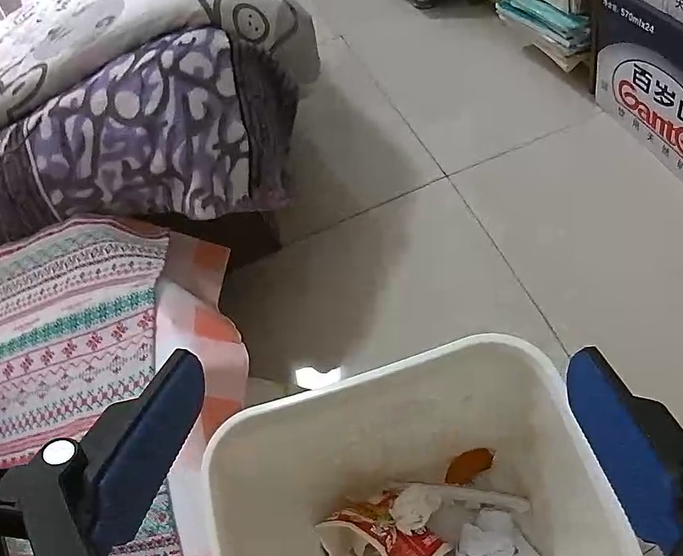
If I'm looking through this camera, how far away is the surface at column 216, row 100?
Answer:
Depth: 0.48 meters.
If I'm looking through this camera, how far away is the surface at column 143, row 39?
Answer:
Depth: 0.48 meters.
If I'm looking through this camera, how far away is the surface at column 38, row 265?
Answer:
Depth: 0.45 meters.
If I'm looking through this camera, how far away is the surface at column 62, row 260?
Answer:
Depth: 0.44 meters.
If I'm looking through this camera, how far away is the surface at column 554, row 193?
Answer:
Depth: 0.63 meters.
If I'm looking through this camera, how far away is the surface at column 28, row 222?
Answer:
Depth: 0.50 meters.
